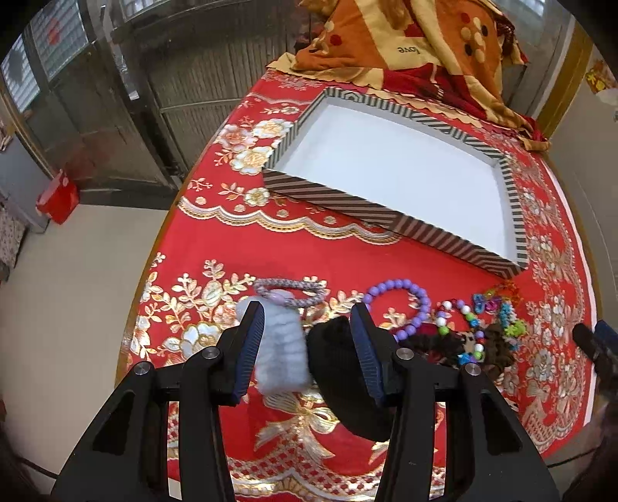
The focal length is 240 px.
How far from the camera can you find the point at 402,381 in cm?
6.6

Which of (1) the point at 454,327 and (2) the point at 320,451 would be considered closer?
(2) the point at 320,451

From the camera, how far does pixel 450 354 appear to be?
6.15 inches

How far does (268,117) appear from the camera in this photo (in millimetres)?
341

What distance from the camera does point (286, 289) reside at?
21.8cm

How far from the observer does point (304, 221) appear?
0.25 m

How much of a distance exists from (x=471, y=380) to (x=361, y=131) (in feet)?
1.14

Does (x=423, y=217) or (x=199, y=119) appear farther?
(x=199, y=119)

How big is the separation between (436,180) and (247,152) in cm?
26.2

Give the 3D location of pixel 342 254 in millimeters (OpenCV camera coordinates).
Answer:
(36, 2, 235)

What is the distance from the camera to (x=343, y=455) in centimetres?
15.0

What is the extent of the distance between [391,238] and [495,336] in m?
0.16

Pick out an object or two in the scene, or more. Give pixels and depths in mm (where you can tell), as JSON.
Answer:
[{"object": "red floral desk", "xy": [240, 247], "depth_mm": 238}, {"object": "fluffy pale-grey pompom hair tie", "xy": [279, 347]}]

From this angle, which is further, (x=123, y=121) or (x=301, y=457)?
(x=123, y=121)

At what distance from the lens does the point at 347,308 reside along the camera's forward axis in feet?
0.69

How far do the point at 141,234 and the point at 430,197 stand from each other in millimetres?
1484

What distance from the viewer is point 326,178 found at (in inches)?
10.82

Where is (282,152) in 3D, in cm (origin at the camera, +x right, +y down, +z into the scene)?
(-2.8, -12.0, 26.7)
